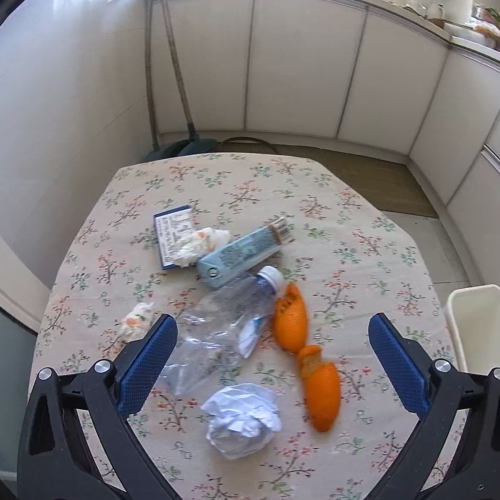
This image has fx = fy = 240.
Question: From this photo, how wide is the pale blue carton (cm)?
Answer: approx. 3.7cm

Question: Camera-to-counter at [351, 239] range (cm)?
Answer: approx. 36.9cm

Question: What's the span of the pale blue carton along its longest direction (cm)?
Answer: approx. 12.3cm

